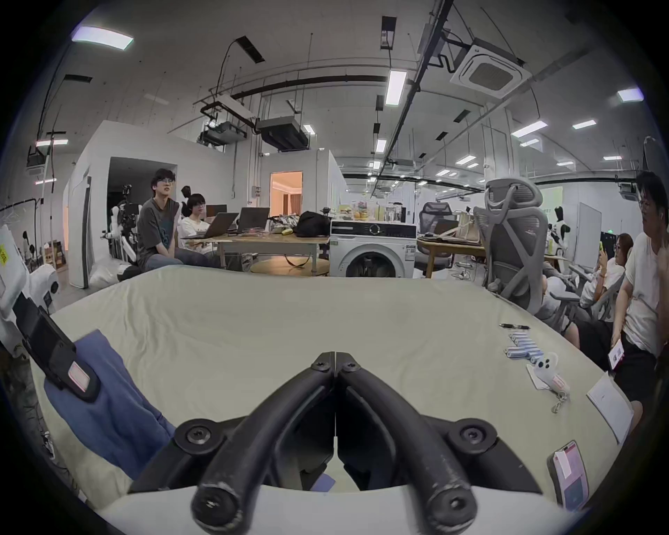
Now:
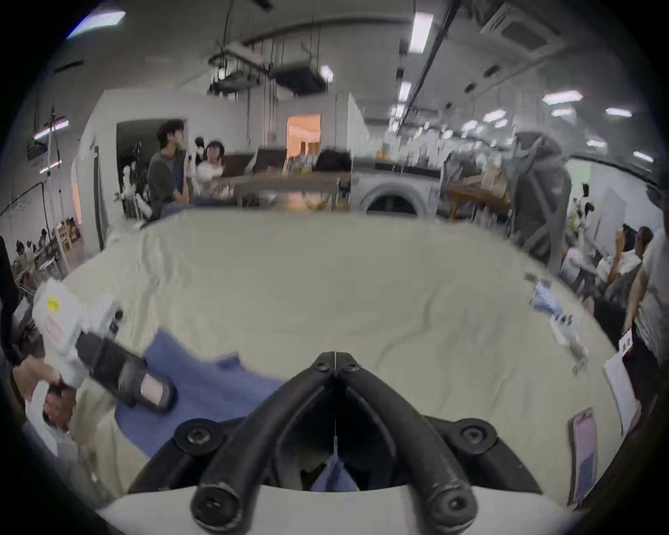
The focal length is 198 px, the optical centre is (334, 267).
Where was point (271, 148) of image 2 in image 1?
[255, 207]
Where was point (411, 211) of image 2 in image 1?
[389, 266]
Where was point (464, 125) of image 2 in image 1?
[438, 172]
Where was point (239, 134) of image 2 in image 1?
[224, 187]
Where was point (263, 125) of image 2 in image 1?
[248, 179]
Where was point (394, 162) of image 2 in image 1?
[371, 222]
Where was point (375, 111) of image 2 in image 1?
[353, 167]
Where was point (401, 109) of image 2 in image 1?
[378, 164]
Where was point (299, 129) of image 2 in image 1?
[281, 184]
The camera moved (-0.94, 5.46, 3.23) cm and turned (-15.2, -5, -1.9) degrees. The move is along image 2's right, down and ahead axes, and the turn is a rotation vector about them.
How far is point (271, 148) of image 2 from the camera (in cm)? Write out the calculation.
Match in image 1: (255, 207)
Lens distortion: too large to triangulate
Depth by eye ≈ 132.7 cm
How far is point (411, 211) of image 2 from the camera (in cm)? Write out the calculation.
Match in image 1: (389, 266)
Lens distortion: small
Corrected for the turn = (389, 266) rotated by (15.2, 5, 1.9) degrees = (412, 214)
Shift in y = 214 - 211 = 3 px, too small to triangulate
Depth by eye ≈ 121.5 cm
